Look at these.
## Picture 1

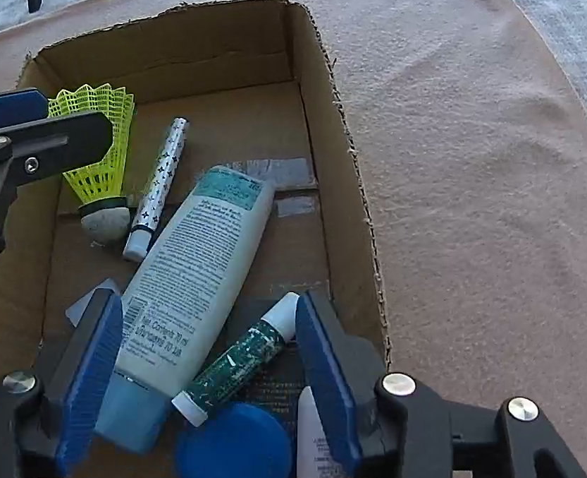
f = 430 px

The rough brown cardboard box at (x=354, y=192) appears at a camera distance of 17 centimeters.
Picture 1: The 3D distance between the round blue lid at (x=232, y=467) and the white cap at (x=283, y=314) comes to 7 centimeters.
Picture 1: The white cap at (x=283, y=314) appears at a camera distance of 18 centimeters.
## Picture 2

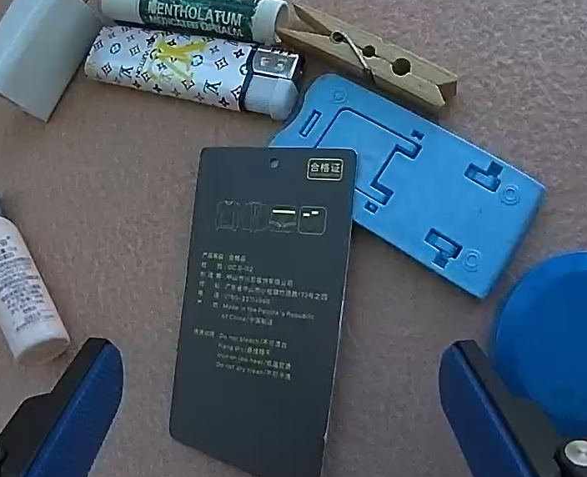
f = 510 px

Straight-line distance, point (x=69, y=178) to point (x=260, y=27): 9 centimeters.
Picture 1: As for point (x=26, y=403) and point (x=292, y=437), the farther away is point (x=292, y=437).
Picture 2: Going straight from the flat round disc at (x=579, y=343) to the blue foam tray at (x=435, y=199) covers 6 centimeters.
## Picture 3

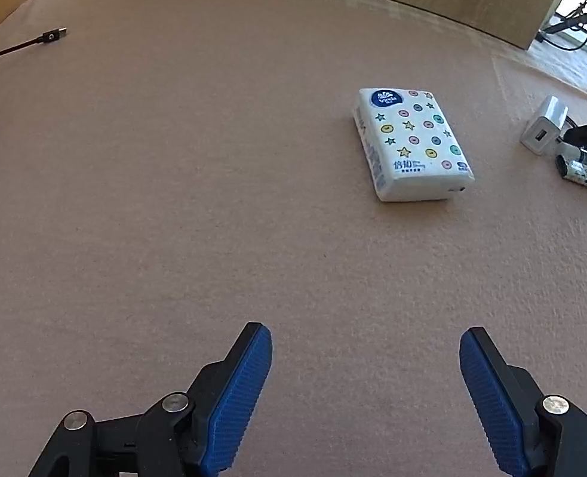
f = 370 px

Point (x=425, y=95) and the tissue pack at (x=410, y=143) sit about 5 centimeters from each other.
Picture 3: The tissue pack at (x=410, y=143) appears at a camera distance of 19 centimeters.
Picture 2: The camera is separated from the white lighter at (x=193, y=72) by 16 centimeters.
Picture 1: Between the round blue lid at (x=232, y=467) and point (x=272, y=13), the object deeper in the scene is point (x=272, y=13).
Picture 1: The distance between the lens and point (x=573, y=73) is 26 centimeters.
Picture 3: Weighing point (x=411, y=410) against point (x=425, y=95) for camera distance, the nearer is point (x=411, y=410).
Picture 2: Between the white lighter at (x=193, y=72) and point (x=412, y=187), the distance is 8 centimeters.
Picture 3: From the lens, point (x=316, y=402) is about 15 centimeters away.
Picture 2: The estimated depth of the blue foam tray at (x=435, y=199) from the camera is 14 centimeters.
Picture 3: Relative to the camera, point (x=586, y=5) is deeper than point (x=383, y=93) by 11 centimeters.
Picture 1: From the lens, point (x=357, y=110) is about 26 centimeters away.
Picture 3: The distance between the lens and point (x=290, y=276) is 18 centimeters.
